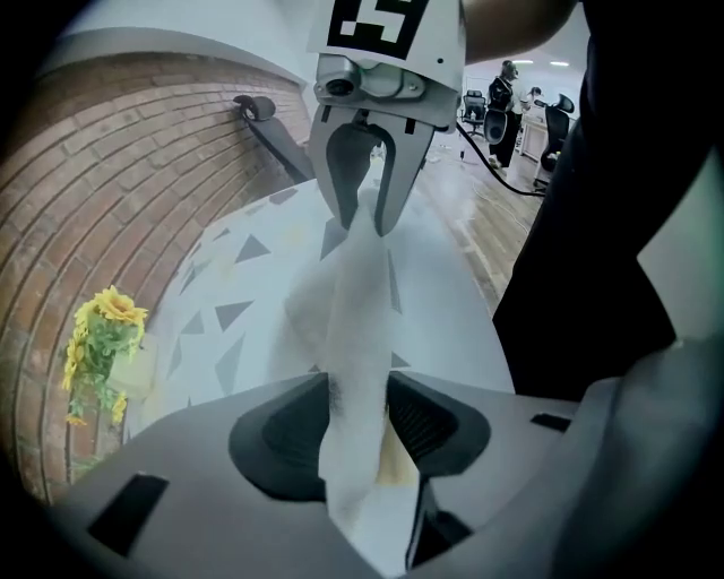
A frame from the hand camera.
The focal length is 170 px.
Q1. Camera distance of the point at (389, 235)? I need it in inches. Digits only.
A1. 7.8

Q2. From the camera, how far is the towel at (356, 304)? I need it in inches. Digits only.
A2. 5.0

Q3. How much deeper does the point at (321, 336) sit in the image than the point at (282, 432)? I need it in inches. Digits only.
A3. 4.0

